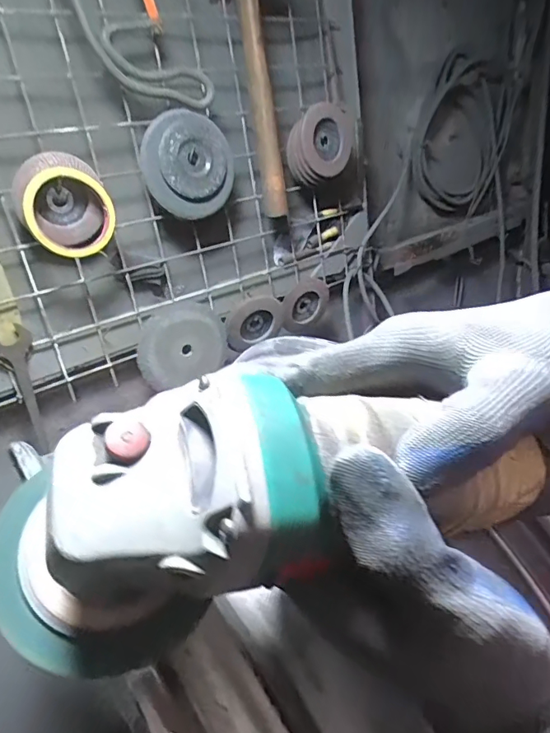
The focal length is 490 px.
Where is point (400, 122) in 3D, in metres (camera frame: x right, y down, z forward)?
(0.243, -0.473, 0.941)

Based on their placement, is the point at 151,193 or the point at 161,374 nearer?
the point at 151,193

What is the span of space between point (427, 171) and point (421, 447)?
95.6 cm

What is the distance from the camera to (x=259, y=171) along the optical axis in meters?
0.67

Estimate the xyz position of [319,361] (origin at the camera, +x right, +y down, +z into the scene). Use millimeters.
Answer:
(19, -2, 209)

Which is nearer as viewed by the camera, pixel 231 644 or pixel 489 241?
pixel 231 644

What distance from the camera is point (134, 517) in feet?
0.53

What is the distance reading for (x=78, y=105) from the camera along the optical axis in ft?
1.78

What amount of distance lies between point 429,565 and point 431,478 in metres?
0.03

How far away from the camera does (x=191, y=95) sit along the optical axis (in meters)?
0.59

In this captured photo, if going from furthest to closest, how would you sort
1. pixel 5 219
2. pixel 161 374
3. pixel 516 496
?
pixel 161 374 → pixel 5 219 → pixel 516 496

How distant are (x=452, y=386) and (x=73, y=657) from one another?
18.9 cm

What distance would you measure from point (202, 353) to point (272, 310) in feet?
0.42

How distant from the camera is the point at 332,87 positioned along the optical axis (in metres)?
0.71

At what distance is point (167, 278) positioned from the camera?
64.9 centimetres

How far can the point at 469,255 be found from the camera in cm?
106.2

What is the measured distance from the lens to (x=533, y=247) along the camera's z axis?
3.954ft

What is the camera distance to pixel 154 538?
15.8 cm

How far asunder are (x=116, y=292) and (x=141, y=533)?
1.679 ft

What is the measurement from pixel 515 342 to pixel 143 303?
521mm

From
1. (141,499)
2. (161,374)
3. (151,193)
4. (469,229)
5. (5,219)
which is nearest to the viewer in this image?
(141,499)

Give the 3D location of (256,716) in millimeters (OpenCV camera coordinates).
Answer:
(-8, 152, 211)
